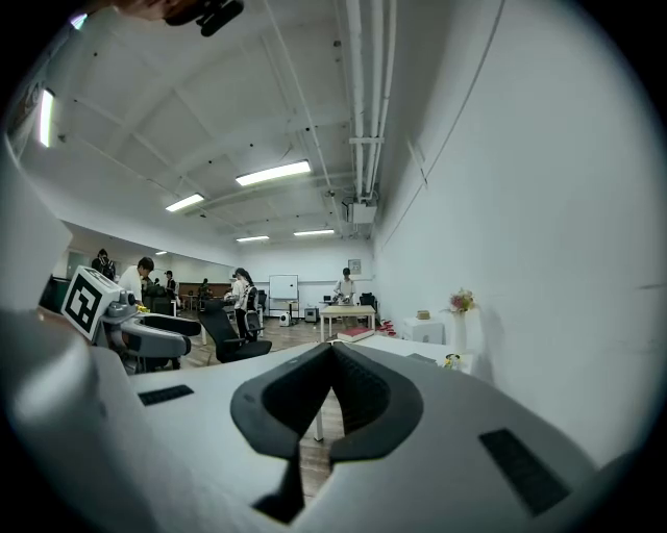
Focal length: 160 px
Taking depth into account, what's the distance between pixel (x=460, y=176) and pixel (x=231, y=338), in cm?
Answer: 277
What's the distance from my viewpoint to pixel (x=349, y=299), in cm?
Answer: 399
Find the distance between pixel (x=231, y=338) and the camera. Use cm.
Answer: 168
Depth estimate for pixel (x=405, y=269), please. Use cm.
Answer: 227
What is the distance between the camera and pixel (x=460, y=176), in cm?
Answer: 82
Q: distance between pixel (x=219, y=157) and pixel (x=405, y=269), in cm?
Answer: 412
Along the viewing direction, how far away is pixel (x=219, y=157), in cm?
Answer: 244
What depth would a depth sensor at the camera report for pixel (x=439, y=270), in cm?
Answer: 128
